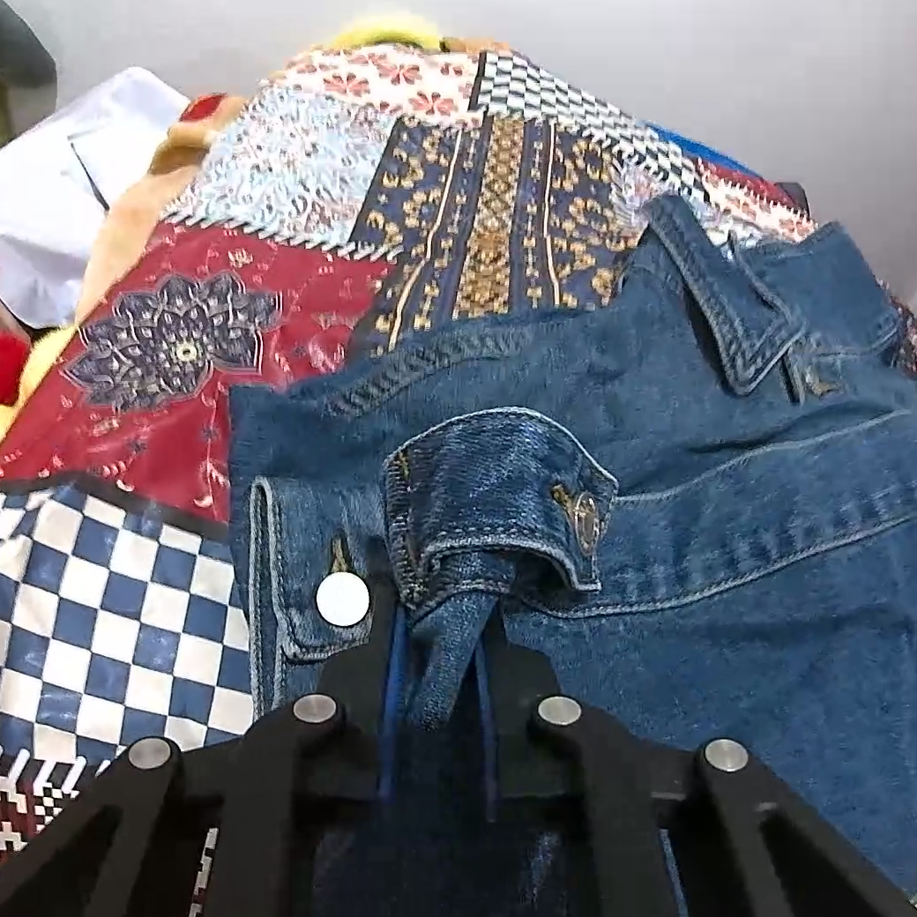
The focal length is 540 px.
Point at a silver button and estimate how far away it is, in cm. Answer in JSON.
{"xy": [342, 595], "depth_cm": 15.2}
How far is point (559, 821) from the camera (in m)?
0.063
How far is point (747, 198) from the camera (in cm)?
46.6
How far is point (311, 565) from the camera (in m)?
0.157
